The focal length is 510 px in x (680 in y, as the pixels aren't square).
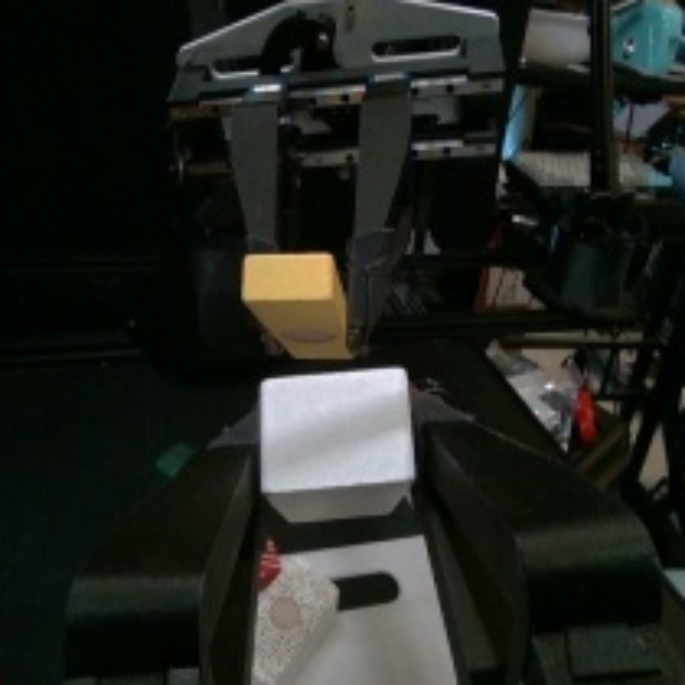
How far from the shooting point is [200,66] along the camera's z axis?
0.221 metres

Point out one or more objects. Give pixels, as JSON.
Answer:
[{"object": "white speckled block", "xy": [334, 438]}]

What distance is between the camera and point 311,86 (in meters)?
0.212

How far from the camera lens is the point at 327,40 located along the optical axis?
0.693ft

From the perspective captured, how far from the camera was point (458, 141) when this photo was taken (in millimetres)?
219

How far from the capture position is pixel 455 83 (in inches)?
8.10

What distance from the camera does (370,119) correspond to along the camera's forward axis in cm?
20.4

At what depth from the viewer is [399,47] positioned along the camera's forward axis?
210 mm

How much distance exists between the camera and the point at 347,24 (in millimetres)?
210
